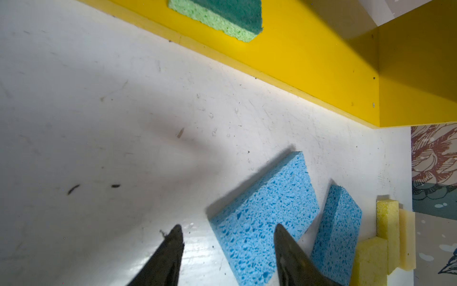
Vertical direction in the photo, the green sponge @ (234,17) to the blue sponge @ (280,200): down.
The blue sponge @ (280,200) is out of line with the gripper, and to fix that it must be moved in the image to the left.
